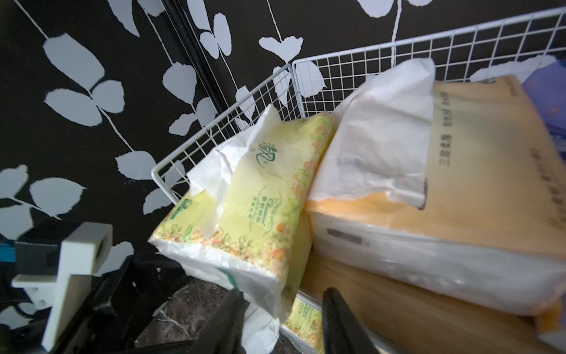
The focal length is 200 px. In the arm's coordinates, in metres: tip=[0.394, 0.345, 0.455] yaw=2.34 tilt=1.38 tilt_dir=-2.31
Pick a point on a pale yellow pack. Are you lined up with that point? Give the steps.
Pale yellow pack: pixel (260, 207)
Where the gripper would land if it went straight down: (281, 295)
Gap right in the image ≈ -0.002 m
Gap up in the image ≈ 0.028 m
Image right, in the arm's axes = (cos(yaw), sin(yaw)) = (cos(2.34), sin(2.34)) = (-0.696, 0.718)
Image up, in the arm's axes = (-sin(yaw), cos(yaw)) = (-0.718, -0.696)
Move = gap right × image right + gap up × image up = -0.002 × (-0.696, 0.718) + 0.028 × (-0.718, -0.696) = (-0.019, -0.021) m
New position = tip + move = (0.394, 0.345) + (-0.019, -0.021) = (0.375, 0.324) m
Length of the move = √((-0.019)² + (-0.021)²) = 0.028 m
Lined up (within 0.02 m)? 0.028 ≥ 0.02, so no
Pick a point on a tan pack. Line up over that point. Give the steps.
Tan pack: pixel (459, 171)
Where the gripper would land if it went straight down: (281, 295)
Gap right in the image ≈ 0.089 m
Gap up in the image ≈ 0.028 m
Image right, in the arm's axes = (cos(yaw), sin(yaw)) = (cos(2.34), sin(2.34)) = (-0.696, 0.718)
Image up, in the arm's axes = (-sin(yaw), cos(yaw)) = (-0.718, -0.696)
Move = gap right × image right + gap up × image up = 0.089 × (-0.696, 0.718) + 0.028 × (-0.718, -0.696) = (-0.082, 0.044) m
New position = tip + move = (0.394, 0.345) + (-0.082, 0.044) = (0.312, 0.389) m
Length of the move = √((-0.082)² + 0.044²) = 0.093 m
Lined up before the move (within 0.02 m)? 0.093 ≥ 0.02, so no
